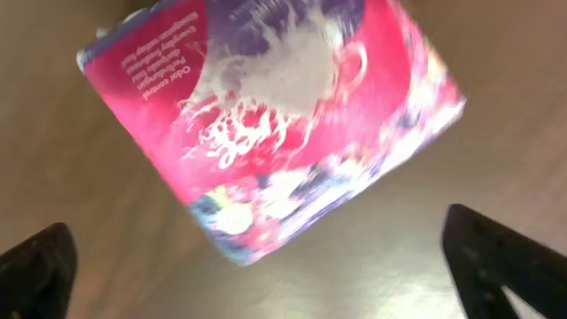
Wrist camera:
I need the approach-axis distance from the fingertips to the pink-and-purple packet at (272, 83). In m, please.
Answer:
0.049 metres
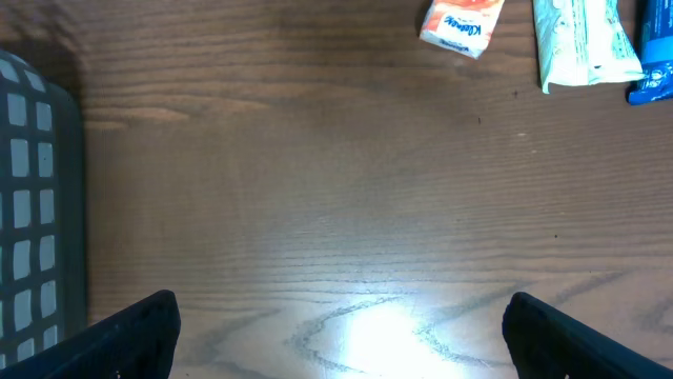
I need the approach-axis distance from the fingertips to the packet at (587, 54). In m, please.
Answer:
0.220 metres
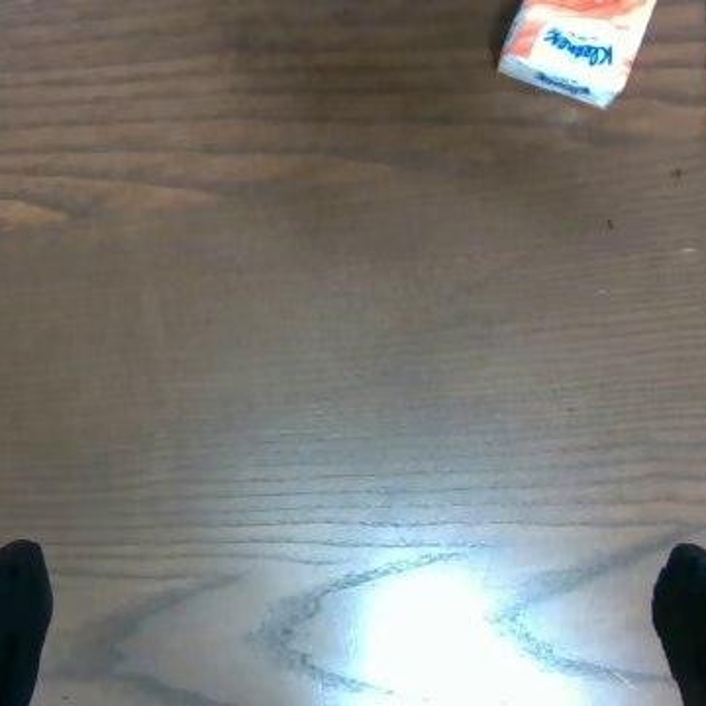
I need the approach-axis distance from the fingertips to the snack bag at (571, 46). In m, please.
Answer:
0.226 metres
